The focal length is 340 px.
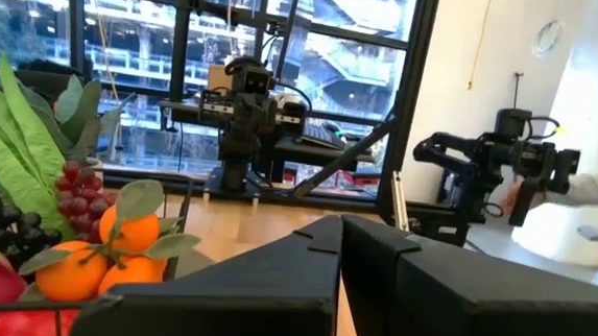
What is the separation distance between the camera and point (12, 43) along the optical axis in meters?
2.823

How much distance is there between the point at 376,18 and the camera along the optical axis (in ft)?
9.120

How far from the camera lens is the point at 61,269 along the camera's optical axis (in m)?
0.246

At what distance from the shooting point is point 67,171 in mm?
392

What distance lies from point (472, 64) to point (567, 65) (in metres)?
0.785

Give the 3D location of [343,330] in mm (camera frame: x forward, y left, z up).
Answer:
(381, -51, -186)

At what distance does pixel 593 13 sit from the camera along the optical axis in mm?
2587

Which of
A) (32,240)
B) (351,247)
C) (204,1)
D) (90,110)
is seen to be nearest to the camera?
(351,247)

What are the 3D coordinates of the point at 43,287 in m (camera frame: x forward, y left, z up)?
(0.248, 0.186, -0.087)

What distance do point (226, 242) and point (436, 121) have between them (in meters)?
2.731

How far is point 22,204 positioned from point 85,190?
2.46 inches

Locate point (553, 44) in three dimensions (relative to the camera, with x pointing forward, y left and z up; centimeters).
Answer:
(275.0, -213.7, 103.8)

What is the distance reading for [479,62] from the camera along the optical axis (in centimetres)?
277.4

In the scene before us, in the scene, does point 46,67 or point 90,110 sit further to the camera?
point 46,67

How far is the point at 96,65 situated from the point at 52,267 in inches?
128.78

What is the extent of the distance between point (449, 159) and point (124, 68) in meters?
2.948

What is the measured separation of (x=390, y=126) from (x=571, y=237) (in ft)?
9.033

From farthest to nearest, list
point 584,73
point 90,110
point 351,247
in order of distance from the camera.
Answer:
point 584,73, point 90,110, point 351,247

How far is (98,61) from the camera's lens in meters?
2.946

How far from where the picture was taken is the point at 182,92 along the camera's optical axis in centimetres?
125.5

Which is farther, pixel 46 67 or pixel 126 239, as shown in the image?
pixel 46 67

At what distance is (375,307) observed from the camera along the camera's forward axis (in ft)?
0.233
